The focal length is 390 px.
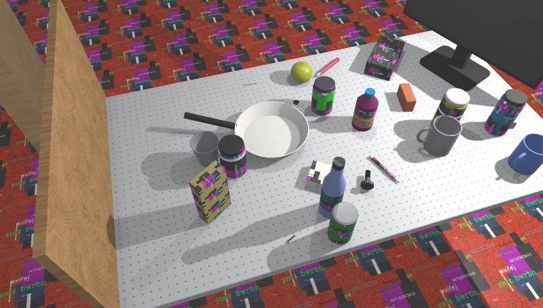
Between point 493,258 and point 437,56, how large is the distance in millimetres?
960

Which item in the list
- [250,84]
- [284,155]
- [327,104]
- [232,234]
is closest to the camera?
[232,234]

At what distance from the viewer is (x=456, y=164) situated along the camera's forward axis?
1.23 meters

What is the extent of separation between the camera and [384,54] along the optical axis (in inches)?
57.81

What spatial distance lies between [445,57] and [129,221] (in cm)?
128.6

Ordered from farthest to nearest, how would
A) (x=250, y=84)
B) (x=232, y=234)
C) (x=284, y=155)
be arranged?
(x=250, y=84)
(x=284, y=155)
(x=232, y=234)

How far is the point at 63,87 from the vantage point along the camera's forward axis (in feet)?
3.11

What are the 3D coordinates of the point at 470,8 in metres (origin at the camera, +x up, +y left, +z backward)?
(0.490, -0.674, -1.329)

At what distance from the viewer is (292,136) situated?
129.7 centimetres

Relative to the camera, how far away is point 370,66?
57.19 inches

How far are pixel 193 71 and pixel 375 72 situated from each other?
1.46 meters

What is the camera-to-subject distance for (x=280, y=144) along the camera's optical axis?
1279 mm

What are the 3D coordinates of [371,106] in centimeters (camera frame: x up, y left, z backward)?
(14.9, -31.1, -122.9)

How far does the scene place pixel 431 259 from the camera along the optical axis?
178.6cm

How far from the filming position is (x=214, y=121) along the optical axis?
4.171 ft

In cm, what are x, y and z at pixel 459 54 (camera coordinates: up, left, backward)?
(36.8, -69.9, -146.4)

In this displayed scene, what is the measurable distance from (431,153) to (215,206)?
69.8 centimetres

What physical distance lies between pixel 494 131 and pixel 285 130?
67.9cm

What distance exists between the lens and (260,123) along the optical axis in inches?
52.52

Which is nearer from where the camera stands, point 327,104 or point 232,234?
point 232,234

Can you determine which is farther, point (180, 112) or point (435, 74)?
point (435, 74)

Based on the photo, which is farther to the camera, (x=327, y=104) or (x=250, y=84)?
(x=250, y=84)

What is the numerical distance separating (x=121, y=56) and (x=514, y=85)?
2573mm
